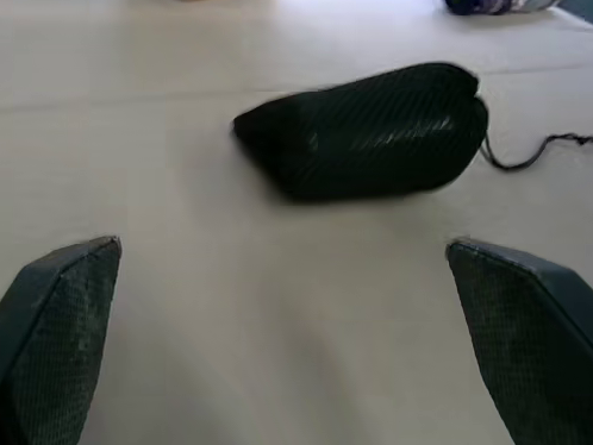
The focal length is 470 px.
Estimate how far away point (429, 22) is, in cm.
45.1
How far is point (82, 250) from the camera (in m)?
0.08
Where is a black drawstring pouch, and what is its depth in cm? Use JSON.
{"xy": [397, 132], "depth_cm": 21.1}
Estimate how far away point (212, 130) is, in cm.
24.4
